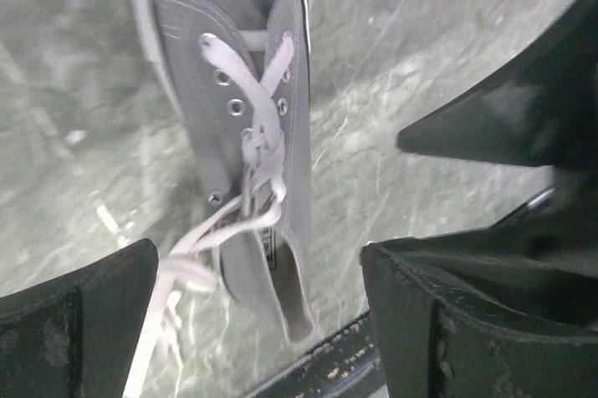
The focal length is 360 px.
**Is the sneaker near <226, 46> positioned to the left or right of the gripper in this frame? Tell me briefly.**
The lateral correction needed for the sneaker near <226, 46> is to the left.

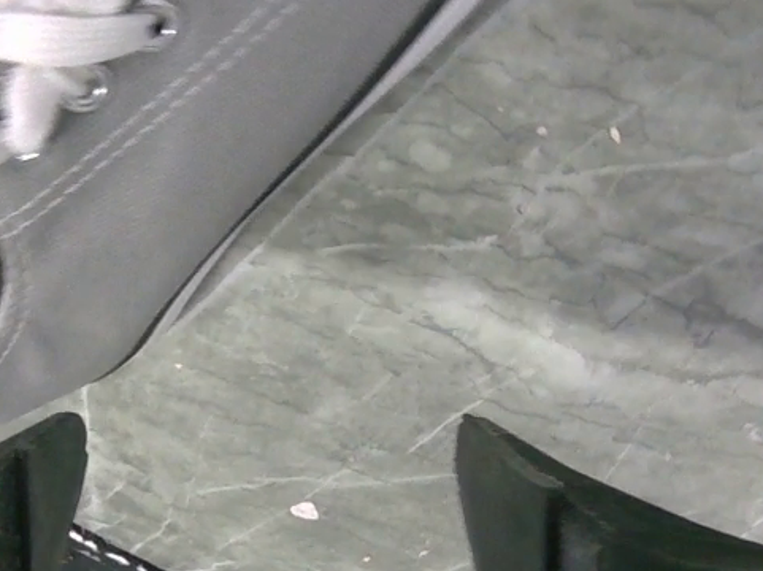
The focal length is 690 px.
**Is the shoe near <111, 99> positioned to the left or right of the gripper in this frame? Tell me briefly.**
The lateral correction needed for the shoe near <111, 99> is to the left.

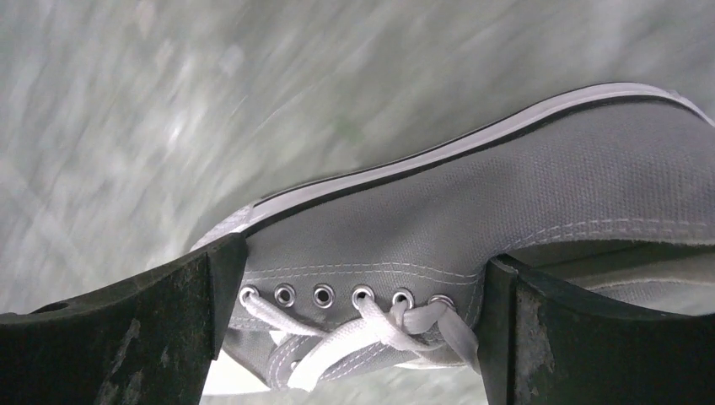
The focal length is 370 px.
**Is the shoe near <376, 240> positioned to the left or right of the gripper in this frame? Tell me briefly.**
The lateral correction needed for the shoe near <376, 240> is to the right.

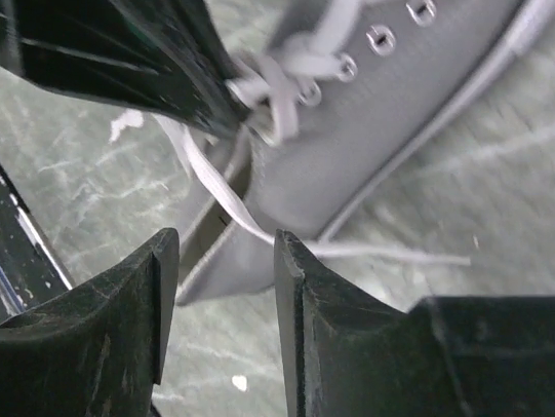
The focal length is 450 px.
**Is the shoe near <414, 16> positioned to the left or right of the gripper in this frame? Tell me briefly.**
The lateral correction needed for the shoe near <414, 16> is to the right.

